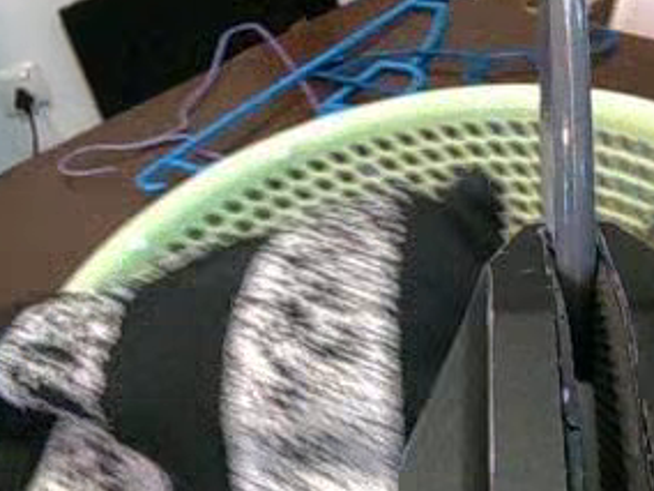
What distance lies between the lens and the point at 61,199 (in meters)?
0.70

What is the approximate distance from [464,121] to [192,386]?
0.784 ft

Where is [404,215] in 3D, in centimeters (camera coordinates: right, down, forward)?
(2.1, -0.9, 26.3)

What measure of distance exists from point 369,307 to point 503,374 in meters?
0.16

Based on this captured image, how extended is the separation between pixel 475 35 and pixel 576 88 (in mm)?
679

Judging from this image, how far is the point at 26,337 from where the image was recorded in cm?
28.7

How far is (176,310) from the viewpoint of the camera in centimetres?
26.3

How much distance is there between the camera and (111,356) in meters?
0.27

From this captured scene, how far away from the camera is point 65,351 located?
0.902 ft

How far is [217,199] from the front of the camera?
45.1 cm

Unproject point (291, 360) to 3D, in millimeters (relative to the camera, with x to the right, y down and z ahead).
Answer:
(-9, 28, 242)

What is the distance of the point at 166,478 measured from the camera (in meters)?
0.26

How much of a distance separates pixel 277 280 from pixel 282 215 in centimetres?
21.2

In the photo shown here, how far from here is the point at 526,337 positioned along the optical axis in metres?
0.09

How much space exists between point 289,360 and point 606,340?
0.16 m

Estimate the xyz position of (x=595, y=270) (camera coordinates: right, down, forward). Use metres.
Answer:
(0.029, 0.003, 0.100)

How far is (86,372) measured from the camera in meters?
0.27

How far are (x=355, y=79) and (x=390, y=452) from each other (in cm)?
53.4
